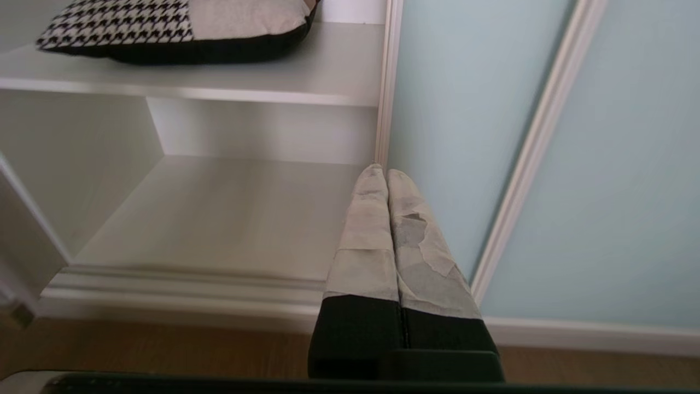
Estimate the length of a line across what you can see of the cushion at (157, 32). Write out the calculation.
Physical size ≈ 40.1 cm
Edges: (44, 32), (308, 32)
Size in the image = 308 − 44 = 264 px
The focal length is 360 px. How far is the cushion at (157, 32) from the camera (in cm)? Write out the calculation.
Distance from the camera = focal length × physical size ÷ size in the image = 360 × 40.1 ÷ 264 = 54.7 cm
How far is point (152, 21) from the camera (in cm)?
53.1
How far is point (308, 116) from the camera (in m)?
1.004
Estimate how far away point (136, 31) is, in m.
0.535
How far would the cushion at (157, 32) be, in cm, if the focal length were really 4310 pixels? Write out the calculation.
Distance from the camera = focal length × physical size ÷ size in the image = 4310 × 40.1 ÷ 264 = 654.7 cm
